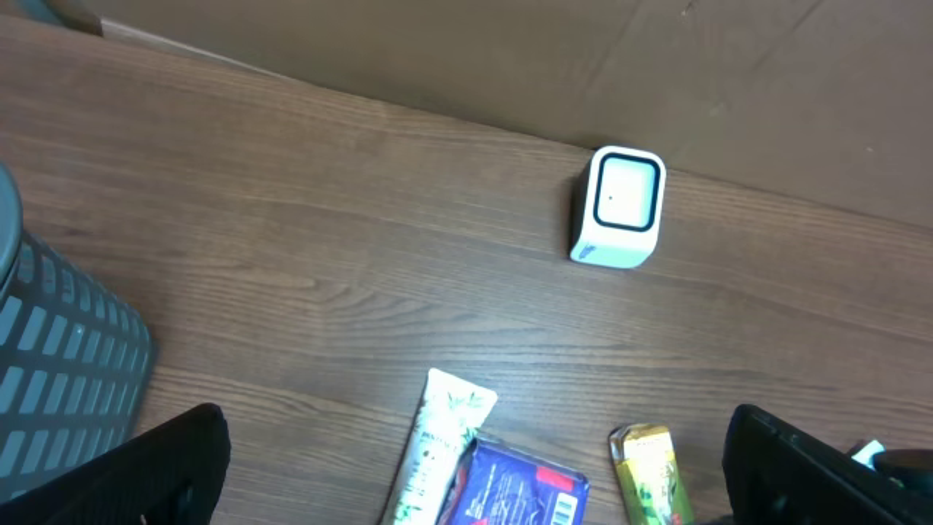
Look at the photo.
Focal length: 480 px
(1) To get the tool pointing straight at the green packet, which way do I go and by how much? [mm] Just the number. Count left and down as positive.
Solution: (-171, 298)
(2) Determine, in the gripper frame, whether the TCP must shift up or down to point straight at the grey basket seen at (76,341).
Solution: down
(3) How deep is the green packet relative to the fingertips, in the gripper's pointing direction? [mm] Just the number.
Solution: 273
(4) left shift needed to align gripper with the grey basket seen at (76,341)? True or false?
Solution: True.
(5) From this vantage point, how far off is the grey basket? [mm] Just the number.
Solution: 333
